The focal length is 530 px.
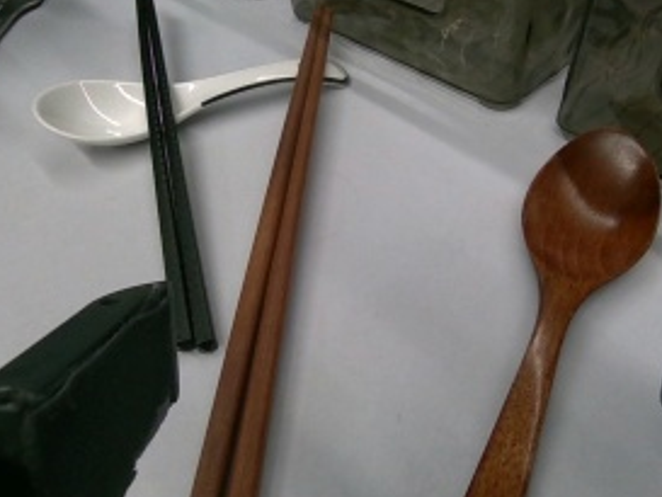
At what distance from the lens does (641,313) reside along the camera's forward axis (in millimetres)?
151

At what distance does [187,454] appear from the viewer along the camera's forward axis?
144mm

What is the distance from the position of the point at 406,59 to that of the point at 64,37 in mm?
207

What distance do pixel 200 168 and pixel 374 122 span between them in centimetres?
7.7

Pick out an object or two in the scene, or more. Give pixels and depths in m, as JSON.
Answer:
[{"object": "wooden spoon", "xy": [566, 289], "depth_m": 0.149}]

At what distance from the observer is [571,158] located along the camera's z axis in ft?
0.59

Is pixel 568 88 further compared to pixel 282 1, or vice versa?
pixel 282 1

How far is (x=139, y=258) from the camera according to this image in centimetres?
19.5

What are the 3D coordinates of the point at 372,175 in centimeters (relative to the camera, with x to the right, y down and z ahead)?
(1.7, -2.8, 20.8)

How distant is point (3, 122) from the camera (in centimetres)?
26.9

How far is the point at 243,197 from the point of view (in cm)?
20.9

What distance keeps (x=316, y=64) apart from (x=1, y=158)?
0.15 m

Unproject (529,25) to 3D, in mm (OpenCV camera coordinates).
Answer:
(77, -86, 199)

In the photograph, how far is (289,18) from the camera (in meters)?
0.30

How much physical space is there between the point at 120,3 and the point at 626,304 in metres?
0.34

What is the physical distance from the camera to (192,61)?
0.933 ft

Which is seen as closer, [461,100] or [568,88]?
[568,88]

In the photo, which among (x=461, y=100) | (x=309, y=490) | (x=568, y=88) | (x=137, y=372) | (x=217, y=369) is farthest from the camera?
(x=461, y=100)
